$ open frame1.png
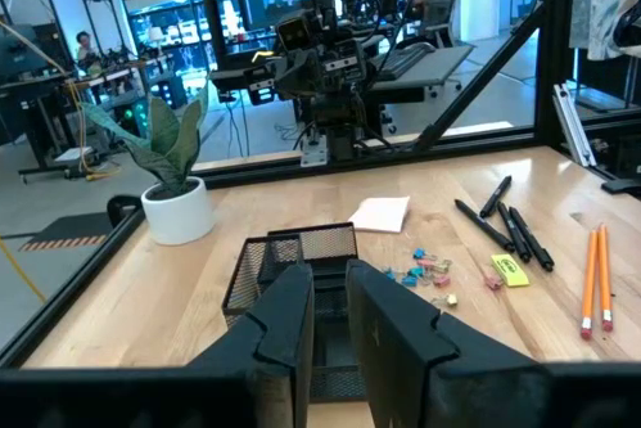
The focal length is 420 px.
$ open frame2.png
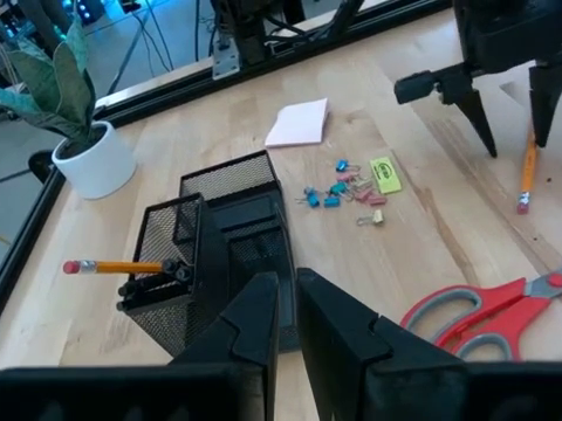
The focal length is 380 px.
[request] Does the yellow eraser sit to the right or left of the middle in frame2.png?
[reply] right
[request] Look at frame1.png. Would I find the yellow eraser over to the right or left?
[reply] right
